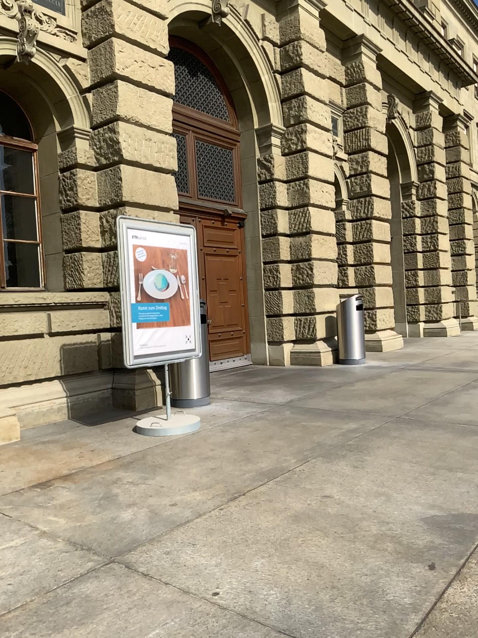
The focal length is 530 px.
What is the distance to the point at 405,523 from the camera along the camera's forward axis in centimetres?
272

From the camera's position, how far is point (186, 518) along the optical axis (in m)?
2.98

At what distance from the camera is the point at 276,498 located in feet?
10.5

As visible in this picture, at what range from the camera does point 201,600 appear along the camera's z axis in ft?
7.06

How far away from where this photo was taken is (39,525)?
292 centimetres

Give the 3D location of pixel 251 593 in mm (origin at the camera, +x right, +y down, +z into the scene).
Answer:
(56, 1155, 2186)

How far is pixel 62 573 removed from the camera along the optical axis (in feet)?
7.97

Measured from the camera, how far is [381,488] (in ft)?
10.5

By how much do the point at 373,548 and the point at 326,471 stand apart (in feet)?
3.70

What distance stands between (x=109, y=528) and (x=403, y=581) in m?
1.54

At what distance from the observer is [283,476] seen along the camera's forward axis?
142 inches

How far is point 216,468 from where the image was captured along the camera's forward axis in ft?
12.6

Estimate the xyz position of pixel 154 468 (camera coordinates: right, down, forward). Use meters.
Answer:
(-0.62, 1.15, 3.92)

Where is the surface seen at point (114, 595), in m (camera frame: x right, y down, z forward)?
(-0.52, 1.19, 2.23)
